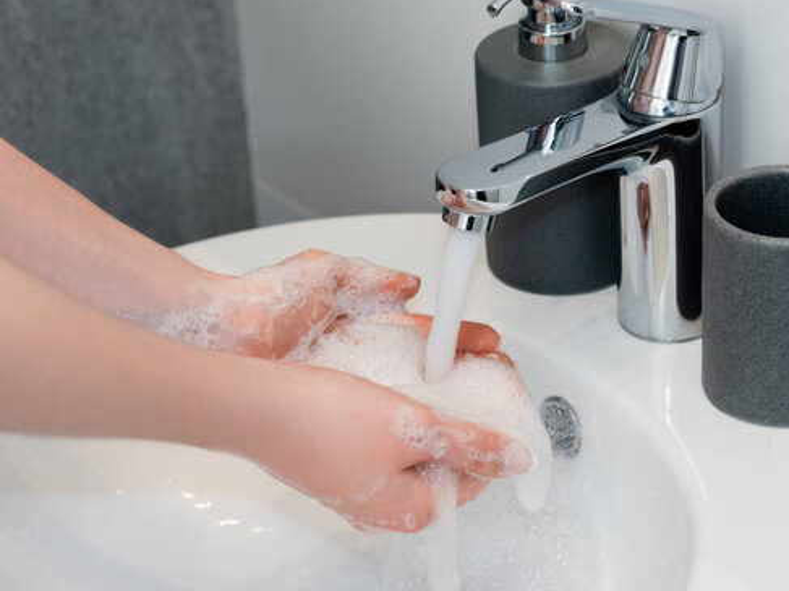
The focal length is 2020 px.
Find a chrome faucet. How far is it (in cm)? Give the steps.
Location: (624, 146)
Edge pixels: (621, 324), (640, 4)
Apparent size = sqrt((640 - 621)^2 + (324 - 4)^2) = 321 px
Real size: about 14.5 cm
Distance = focal length * real size / apparent size = 2020 * 14.5 / 321 = 91.2 cm
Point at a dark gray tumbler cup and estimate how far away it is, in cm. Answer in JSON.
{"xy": [786, 295], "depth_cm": 87.0}
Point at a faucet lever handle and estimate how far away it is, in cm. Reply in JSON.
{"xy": [658, 54], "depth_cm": 89.7}
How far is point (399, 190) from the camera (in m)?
1.291
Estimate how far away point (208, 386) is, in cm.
82.2
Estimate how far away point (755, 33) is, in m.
0.942
